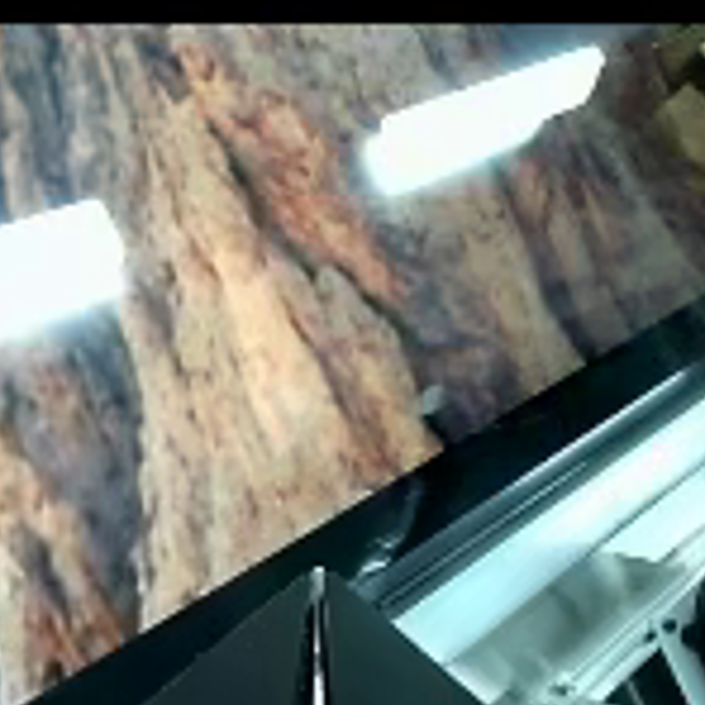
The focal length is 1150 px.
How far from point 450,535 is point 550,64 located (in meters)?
0.38

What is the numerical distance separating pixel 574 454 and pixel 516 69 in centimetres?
28.3

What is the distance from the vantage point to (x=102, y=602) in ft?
1.84

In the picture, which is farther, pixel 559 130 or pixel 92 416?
pixel 559 130

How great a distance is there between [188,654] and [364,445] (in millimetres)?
169

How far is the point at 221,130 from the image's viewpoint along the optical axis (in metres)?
0.68

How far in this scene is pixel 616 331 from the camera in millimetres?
839

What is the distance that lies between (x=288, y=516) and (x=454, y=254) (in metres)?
0.23

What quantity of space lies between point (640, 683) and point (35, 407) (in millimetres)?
430

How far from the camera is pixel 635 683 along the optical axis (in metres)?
0.74

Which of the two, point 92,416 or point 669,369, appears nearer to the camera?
point 92,416

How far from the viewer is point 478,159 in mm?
802

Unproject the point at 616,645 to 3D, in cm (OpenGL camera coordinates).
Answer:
(17.2, -19.0, -73.6)

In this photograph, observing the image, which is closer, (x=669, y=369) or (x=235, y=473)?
(x=235, y=473)

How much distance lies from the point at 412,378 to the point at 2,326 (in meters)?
0.26

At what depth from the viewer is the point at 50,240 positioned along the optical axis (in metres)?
0.60

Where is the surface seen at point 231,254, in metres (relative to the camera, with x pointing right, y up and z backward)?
(-0.070, 0.056, -0.663)

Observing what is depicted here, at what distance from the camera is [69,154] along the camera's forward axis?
0.62 m

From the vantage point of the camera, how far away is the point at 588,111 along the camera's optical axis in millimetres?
883

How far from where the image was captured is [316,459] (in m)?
0.66

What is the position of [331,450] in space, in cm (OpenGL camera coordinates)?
(-1.2, -5.7, -66.6)
